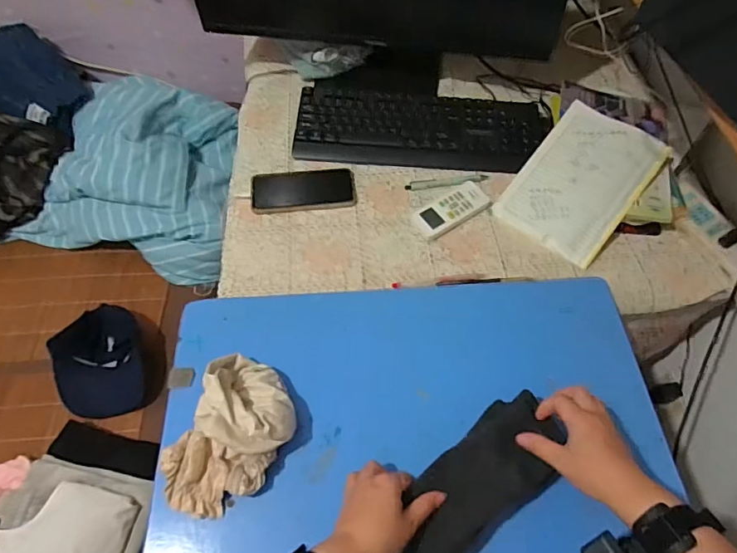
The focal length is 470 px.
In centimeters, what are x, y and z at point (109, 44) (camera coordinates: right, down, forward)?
(-67.6, -61.1, 129.2)

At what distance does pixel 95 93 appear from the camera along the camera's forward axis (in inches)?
46.44

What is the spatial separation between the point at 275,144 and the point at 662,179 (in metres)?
0.654

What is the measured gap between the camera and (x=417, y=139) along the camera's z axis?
82.3 centimetres

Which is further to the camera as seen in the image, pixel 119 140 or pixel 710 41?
pixel 119 140

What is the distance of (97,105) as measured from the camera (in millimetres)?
1169

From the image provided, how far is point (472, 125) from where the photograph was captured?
827 mm

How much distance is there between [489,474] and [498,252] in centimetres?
34.8

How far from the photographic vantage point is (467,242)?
733 mm

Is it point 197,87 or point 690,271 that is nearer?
point 690,271

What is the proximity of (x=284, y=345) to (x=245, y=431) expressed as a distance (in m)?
0.158

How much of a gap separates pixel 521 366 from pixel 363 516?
11.71 inches

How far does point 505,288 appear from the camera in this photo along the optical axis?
0.679 meters

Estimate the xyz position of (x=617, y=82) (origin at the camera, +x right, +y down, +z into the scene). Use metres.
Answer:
(0.507, -0.395, 0.921)

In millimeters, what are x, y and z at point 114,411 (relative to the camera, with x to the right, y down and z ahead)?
(-487, 261, 948)

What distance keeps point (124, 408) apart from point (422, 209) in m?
0.697

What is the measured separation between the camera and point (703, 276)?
2.281 ft

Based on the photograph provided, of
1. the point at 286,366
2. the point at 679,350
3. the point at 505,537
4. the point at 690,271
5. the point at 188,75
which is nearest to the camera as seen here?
the point at 505,537

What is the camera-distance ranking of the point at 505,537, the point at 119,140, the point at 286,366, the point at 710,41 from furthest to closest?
the point at 119,140
the point at 286,366
the point at 505,537
the point at 710,41

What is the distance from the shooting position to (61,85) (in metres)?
1.156

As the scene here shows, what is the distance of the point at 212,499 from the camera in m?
0.517

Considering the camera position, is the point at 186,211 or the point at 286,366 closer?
the point at 286,366

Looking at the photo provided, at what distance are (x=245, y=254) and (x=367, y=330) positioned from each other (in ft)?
0.735
